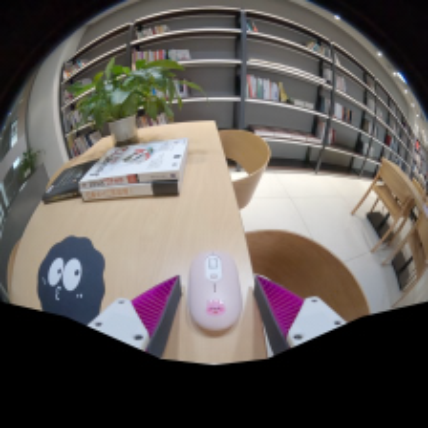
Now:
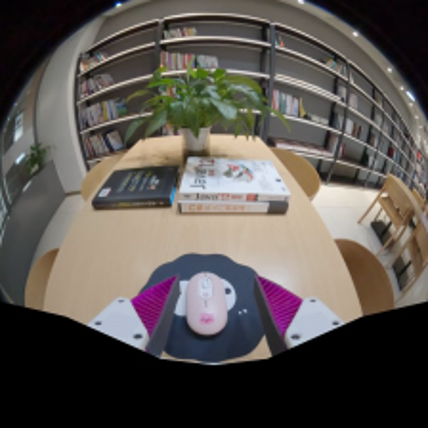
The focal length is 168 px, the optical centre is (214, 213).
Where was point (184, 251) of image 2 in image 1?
[68, 234]
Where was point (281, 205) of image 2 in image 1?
[169, 184]
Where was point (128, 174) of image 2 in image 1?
[69, 171]
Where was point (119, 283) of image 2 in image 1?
[37, 257]
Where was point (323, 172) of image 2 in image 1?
[312, 161]
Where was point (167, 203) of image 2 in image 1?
[78, 193]
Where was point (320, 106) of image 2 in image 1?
[304, 90]
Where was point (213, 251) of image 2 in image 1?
[85, 234]
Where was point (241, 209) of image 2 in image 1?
[125, 192]
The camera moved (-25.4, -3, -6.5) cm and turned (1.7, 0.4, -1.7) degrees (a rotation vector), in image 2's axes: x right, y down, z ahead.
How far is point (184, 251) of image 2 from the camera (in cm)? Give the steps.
Same point in image 1: (68, 234)
Lens distortion: too large to triangulate
Depth ≈ 31.3 cm
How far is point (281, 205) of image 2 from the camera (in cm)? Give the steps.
Same point in image 1: (169, 184)
Lens distortion: too large to triangulate
Depth ≈ 38.5 cm
